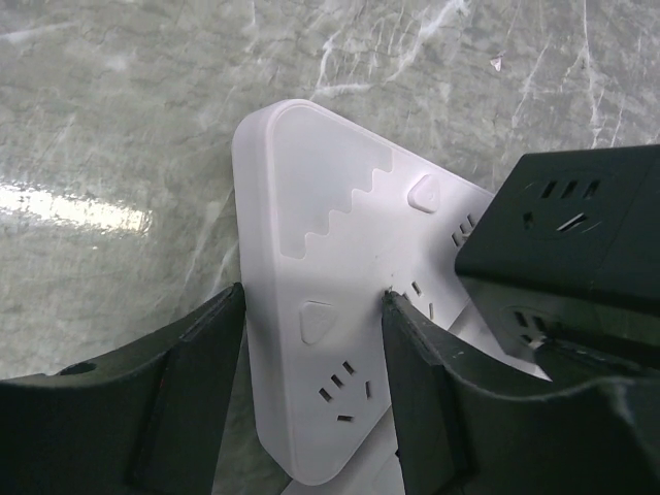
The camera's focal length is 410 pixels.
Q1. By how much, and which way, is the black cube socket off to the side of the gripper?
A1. 7.1cm to the right

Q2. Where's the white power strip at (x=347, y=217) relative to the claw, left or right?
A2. right

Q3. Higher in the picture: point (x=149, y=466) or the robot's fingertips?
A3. the robot's fingertips

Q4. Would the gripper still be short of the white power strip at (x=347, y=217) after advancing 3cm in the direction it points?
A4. nope

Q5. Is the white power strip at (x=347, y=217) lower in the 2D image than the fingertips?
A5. nope

